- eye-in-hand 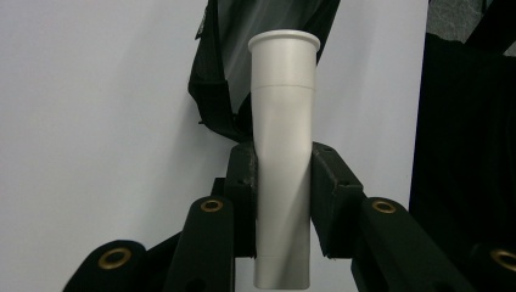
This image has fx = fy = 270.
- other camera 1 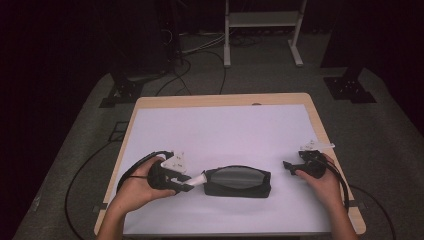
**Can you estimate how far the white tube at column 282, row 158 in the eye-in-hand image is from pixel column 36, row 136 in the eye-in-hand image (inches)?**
9.2 inches

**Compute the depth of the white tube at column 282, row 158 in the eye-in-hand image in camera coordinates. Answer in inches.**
3.7 inches

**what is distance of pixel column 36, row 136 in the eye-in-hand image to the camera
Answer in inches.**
8.7 inches

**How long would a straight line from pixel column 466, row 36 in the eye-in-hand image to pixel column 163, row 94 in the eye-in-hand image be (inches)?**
56.5 inches

